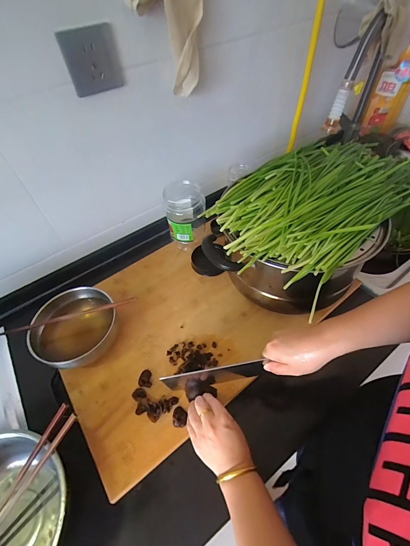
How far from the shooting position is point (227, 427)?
36.9cm

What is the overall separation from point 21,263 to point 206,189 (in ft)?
1.68

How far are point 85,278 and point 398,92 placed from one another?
3.803 feet

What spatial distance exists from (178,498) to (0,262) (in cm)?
57.9

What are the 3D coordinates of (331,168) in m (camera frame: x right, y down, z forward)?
(0.225, -0.187, 0.470)

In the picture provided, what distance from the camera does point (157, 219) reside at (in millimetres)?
713

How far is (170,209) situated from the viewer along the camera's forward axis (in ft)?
1.89

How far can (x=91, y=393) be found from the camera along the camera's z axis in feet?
1.54

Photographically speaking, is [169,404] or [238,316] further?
[238,316]

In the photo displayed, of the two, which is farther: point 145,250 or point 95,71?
point 145,250

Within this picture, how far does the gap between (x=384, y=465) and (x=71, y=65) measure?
647 millimetres

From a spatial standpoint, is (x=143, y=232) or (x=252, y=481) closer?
(x=252, y=481)

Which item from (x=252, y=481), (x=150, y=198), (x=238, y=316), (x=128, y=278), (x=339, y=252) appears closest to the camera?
(x=252, y=481)

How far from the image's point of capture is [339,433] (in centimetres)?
42.1

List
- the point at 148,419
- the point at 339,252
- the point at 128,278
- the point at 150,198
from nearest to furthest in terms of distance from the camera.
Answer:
1. the point at 339,252
2. the point at 148,419
3. the point at 128,278
4. the point at 150,198

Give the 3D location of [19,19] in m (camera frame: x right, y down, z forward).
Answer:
(-0.487, -0.667, 0.694)

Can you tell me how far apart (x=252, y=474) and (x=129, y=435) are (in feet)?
0.65

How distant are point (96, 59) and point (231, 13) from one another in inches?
18.93

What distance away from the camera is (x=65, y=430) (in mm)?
358

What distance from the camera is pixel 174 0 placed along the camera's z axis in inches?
16.30

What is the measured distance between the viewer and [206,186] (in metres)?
0.78

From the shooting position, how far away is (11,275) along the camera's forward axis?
1.969ft

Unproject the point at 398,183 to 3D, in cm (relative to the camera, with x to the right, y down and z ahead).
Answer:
(34.3, -15.8, 46.9)
